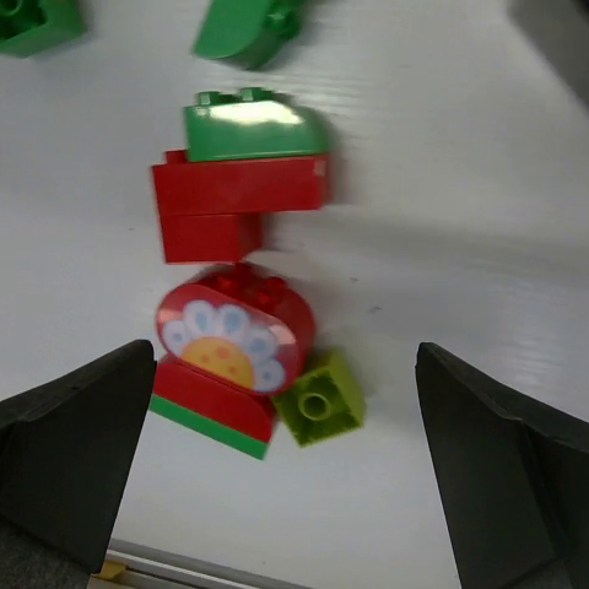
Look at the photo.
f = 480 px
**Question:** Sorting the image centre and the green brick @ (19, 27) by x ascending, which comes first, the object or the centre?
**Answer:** The object.

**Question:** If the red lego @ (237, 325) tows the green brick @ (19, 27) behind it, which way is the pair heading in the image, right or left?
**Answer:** Right.

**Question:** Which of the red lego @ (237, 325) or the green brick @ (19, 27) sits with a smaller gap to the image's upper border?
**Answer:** The green brick.

